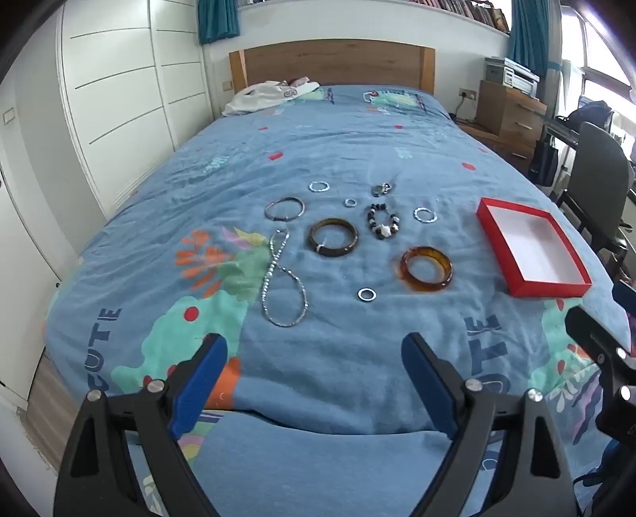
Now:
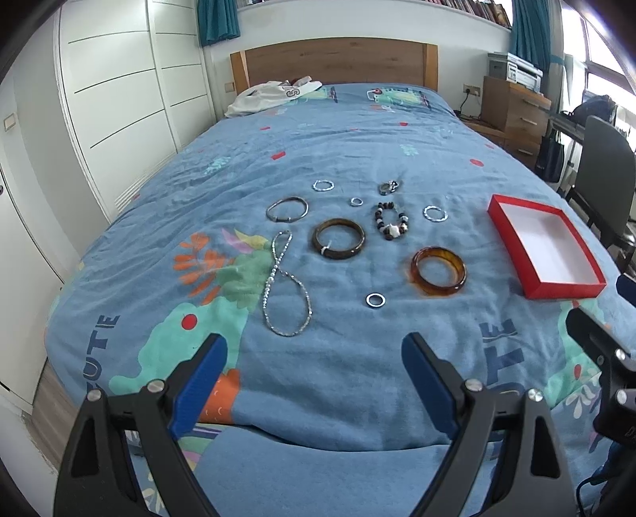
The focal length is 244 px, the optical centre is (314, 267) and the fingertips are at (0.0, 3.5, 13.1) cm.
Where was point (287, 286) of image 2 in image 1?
[284, 281]
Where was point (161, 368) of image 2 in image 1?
[164, 358]
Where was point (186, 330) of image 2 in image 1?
[189, 321]
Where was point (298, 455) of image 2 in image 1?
[295, 438]
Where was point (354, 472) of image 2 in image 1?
[348, 454]
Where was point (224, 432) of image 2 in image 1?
[226, 416]
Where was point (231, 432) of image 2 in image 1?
[233, 416]
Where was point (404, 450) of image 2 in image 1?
[394, 434]
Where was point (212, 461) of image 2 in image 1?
[215, 444]
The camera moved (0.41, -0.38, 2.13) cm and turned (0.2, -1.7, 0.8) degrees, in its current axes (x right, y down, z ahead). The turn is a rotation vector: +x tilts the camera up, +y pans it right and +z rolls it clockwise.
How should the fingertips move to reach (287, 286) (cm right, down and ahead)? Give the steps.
In image 1: (284, 281)
Lens distortion: small
With the camera's turn undone = (284, 281) rotated by (-0.2, 1.7, -0.8) degrees = (292, 282)
Parallax in x = 292 - 287 = 5 px, too small to triangulate
Depth ≈ 29.5 cm
Right of the camera ≈ -3.4 cm
Down from the camera ≈ 2.4 cm
From the fingertips = (right, down, depth) - fingertips = (-3.4, 2.4, 29.5) - (0.0, 3.5, 13.1) = (-3.4, -1.1, 16.4) cm
If I closed now, would that point be between the fingertips? no
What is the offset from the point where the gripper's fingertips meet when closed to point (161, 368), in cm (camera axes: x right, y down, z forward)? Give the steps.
In image 1: (164, 358)
Lens distortion: too large to triangulate
Depth ≈ 23.0 cm
Right of the camera ≈ -18.2 cm
Down from the camera ≈ 11.9 cm
From the fingertips = (right, down, depth) - fingertips = (-18.2, 11.9, 23.0) - (0.0, 3.5, 13.1) = (-18.2, 8.4, 9.9) cm
If I closed now, would that point be between the fingertips? no
